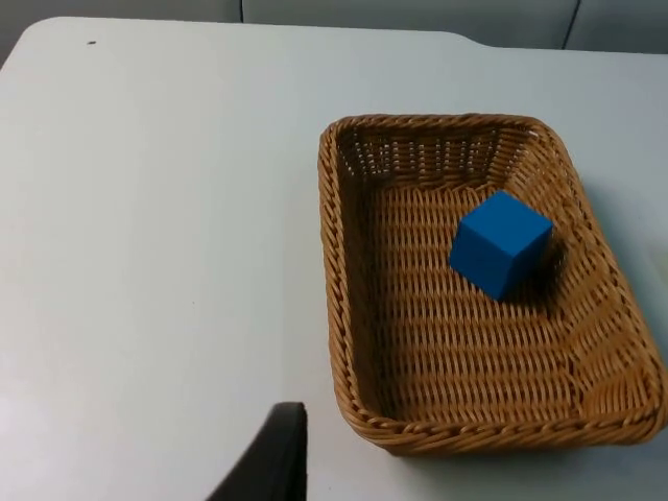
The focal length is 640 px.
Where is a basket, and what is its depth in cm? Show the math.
Position in the image: (334, 282)
Endpoints: (326, 289), (620, 273)
Size in pixels = sqrt((620 - 326)^2 + (289 - 273)^2) = 294 px
Physical size: about 19.8 cm
Distance = focal length * physical size / size in pixels = 640 * 19.8 / 294 = 43.1 cm
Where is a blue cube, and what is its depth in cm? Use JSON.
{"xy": [500, 242], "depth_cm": 45.2}
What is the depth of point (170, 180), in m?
0.576
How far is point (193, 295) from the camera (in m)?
0.491
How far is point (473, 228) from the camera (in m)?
0.461
